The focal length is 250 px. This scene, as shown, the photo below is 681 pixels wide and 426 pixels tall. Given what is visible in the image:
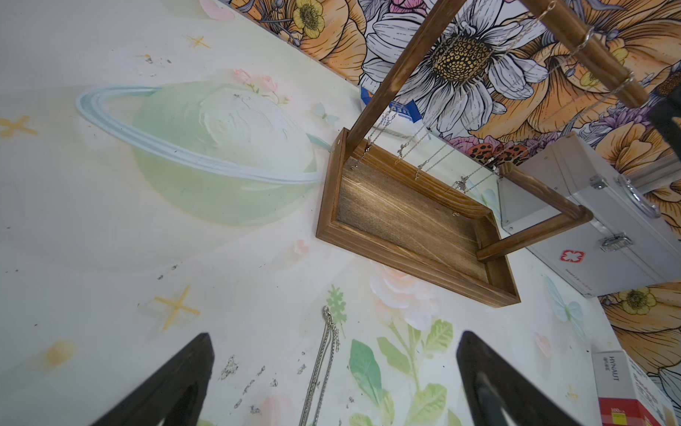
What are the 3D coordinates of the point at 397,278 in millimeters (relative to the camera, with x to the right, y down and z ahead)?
(71, 76, 314)

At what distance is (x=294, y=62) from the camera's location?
422mm

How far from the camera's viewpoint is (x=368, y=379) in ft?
0.784

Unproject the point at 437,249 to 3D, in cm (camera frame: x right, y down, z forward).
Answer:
(14.5, 5.0, 37.5)

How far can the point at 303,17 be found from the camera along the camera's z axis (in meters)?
0.441

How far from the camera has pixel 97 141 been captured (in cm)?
21.7

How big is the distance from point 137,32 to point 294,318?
360mm

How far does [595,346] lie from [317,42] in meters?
0.744

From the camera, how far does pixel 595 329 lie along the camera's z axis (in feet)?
1.632

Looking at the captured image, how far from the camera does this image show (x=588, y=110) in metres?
0.520

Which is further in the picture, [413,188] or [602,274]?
[602,274]

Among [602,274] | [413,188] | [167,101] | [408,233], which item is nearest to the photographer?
[167,101]

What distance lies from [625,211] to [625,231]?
1.60 inches

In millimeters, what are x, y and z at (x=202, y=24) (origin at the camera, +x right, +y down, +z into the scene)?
(-200, -256, 354)

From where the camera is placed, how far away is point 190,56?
31.5 centimetres

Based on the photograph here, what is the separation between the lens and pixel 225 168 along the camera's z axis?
267 mm

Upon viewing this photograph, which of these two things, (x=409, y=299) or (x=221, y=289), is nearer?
(x=221, y=289)

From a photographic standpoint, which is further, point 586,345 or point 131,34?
point 586,345

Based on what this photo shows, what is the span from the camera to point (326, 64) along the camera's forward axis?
499mm

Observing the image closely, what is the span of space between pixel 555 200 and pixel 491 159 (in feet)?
1.315

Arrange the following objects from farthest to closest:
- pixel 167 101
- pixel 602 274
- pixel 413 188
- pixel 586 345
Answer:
pixel 602 274
pixel 586 345
pixel 413 188
pixel 167 101

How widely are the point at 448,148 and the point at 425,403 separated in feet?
1.513

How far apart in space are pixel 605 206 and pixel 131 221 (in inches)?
25.22
